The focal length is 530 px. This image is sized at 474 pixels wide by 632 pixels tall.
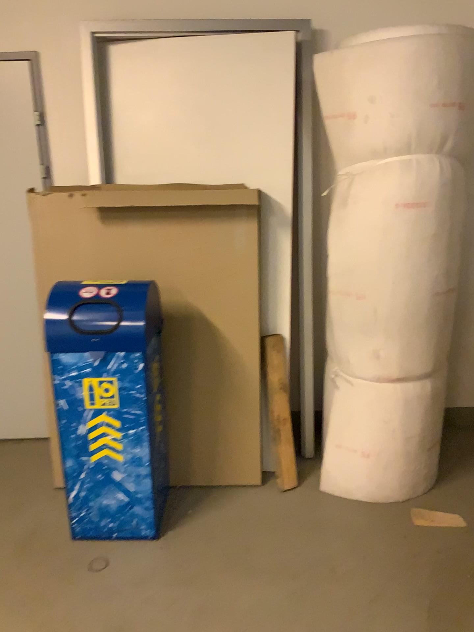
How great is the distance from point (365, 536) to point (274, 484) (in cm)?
52

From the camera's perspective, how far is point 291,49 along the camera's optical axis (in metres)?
2.33

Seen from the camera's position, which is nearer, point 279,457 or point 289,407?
point 279,457

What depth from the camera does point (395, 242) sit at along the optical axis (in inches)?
83.2

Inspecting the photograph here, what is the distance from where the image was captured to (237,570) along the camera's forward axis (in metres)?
2.05

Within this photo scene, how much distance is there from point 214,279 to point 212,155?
0.58m

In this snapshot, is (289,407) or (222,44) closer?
(222,44)

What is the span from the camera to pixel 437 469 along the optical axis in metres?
2.69

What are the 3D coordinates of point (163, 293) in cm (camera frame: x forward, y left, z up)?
(242, 34, 7)

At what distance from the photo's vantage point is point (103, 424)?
6.72 ft

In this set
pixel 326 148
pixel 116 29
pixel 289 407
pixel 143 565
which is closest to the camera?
pixel 143 565

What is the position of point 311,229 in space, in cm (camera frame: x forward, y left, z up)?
(278, -40, 42)

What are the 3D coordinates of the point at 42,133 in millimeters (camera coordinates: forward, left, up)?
(2568, 946, 857)

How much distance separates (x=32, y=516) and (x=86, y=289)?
1124 millimetres

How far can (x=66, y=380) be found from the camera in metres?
2.00

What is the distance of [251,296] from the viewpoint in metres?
2.42

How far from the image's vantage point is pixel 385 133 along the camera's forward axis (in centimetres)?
202

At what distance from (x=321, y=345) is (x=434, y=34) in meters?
1.64

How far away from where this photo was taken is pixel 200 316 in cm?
242

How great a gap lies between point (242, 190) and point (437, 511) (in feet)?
5.45

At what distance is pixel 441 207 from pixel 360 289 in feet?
1.48

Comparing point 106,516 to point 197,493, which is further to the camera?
point 197,493

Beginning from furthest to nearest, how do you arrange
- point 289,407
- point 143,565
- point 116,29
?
1. point 289,407
2. point 116,29
3. point 143,565
